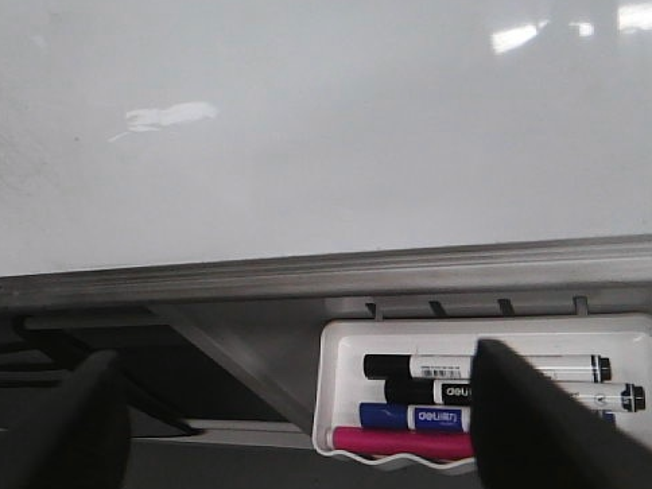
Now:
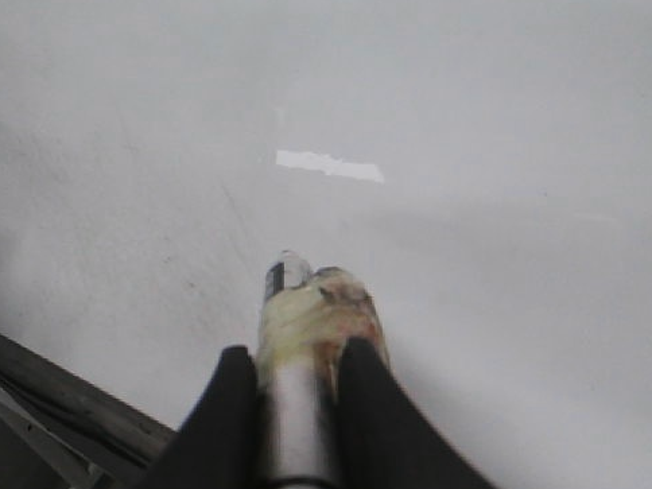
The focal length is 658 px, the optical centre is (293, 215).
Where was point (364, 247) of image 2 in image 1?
[74, 26]
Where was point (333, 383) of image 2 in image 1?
on the gripper
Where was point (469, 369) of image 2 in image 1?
[186, 84]
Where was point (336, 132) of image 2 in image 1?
out of view
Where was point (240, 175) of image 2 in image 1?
out of view
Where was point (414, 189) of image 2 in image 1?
out of view
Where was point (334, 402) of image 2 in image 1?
on the gripper
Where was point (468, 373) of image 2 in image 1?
[187, 88]
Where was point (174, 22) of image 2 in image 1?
out of view
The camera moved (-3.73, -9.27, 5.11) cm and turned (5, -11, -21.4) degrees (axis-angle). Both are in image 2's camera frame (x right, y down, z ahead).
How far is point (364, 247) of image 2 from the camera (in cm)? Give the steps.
Match in image 1: (74, 26)
Lens distortion: small
With the camera's turn undone = (74, 26) rotated by (-5, 11, 21.4) degrees = (276, 51)
Disparity in y = 51 - 247 = -196 px
Pixels from centre = 51 - 215 = -164 px
Depth = (focal length * move down - pixels from centre * move ahead) / disparity = (658 * (-9.27) - (-164) * 5.11) / (-196) = (-6099.66 - (-838.04)) / (-196) = -5261.62 / (-196) = 26.8 cm
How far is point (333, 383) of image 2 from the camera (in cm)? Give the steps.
Match in image 1: it moves with the camera, so can't triangulate
Depth by eye ~ 10.4 cm
